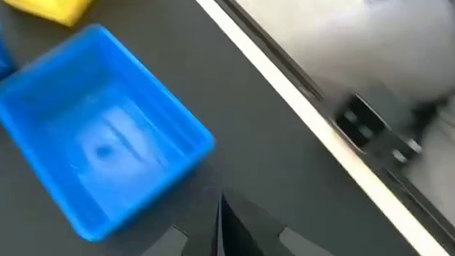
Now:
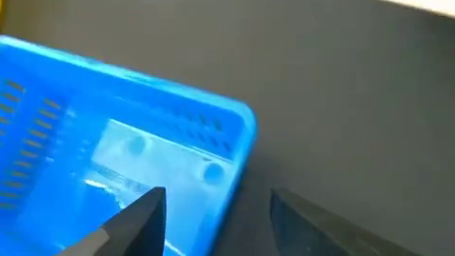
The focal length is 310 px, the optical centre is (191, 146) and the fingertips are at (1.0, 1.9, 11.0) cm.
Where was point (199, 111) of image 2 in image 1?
[186, 125]
